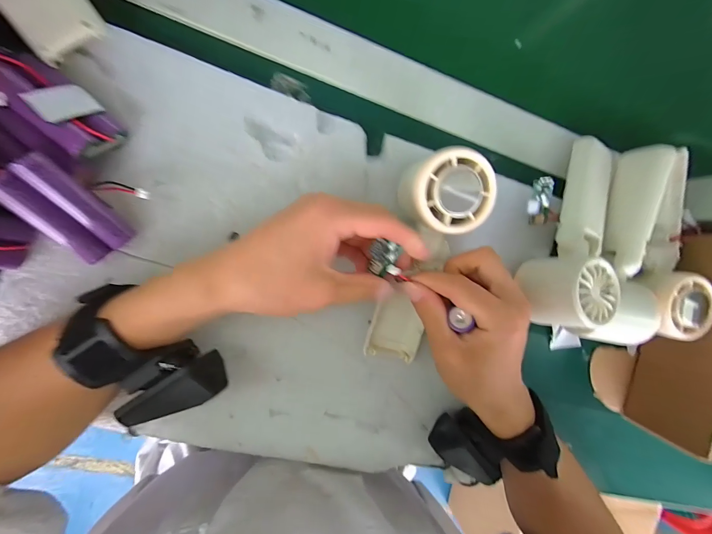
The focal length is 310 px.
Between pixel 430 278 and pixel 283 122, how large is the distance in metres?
0.16

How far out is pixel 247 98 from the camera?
22.7 cm

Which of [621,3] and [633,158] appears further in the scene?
[621,3]

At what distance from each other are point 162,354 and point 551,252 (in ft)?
1.01

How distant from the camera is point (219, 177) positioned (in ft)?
0.75

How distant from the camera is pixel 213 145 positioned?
225 millimetres

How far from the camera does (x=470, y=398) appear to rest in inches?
8.85

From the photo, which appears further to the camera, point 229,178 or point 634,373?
point 634,373

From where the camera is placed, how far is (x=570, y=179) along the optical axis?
27.0 cm

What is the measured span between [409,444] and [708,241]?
33.8 centimetres

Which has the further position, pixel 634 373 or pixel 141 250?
pixel 634 373

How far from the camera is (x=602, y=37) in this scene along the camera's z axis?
0.54 metres

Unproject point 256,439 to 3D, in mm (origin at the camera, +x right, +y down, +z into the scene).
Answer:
(-82, 141, 257)

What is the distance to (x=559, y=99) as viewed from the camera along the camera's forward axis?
62.0 cm

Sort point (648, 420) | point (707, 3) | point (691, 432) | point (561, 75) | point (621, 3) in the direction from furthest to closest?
point (561, 75) > point (621, 3) > point (707, 3) > point (648, 420) > point (691, 432)

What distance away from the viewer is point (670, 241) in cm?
29.0

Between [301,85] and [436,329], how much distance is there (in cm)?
21.1

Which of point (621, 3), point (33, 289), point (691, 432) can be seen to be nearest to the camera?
point (33, 289)

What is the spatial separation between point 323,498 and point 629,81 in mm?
721

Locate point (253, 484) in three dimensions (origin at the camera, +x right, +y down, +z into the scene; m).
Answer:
(-0.078, 0.166, 0.239)

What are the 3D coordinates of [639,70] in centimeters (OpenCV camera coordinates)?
(44.4, -30.7, 48.8)

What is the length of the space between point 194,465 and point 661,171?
0.46 meters

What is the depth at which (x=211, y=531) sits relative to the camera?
0.20m
